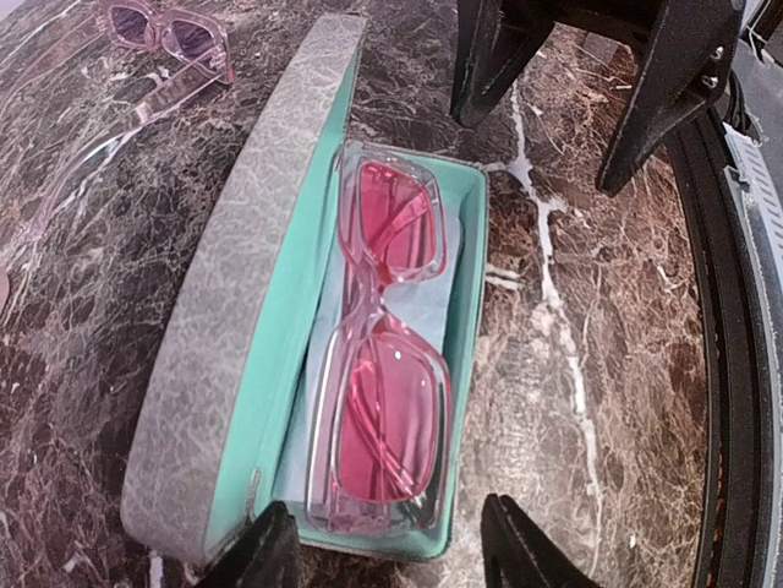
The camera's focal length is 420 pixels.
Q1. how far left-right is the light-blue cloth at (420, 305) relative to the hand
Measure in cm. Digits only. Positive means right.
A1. 1.2

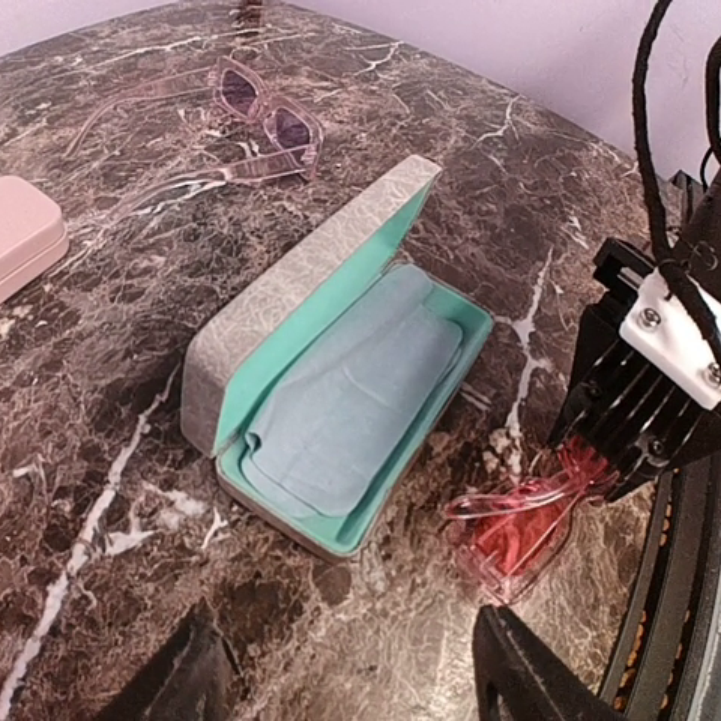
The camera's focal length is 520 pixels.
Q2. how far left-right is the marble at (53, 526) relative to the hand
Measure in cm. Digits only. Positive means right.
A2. -11.6

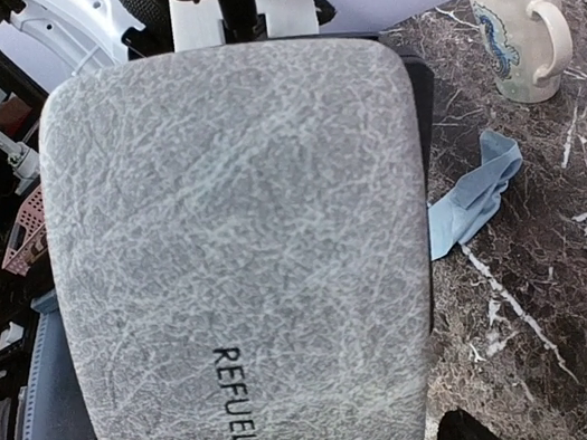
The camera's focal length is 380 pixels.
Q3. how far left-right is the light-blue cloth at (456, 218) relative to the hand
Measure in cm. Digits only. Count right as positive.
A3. 13.5

